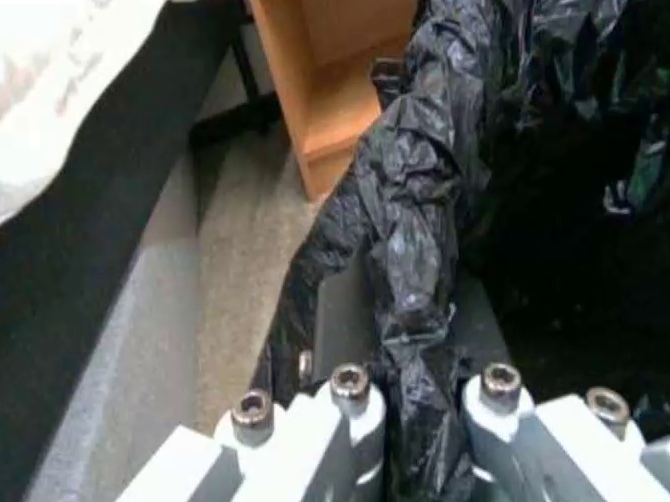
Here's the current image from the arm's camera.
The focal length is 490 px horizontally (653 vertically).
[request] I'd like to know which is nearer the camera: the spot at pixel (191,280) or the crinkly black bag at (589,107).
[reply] Should be the crinkly black bag at (589,107).
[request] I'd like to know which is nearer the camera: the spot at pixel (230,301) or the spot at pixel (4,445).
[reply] Should be the spot at pixel (4,445).
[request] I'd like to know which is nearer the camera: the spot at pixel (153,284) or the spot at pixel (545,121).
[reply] Should be the spot at pixel (545,121).
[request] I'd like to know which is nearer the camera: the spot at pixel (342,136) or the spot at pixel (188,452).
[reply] Should be the spot at pixel (188,452).
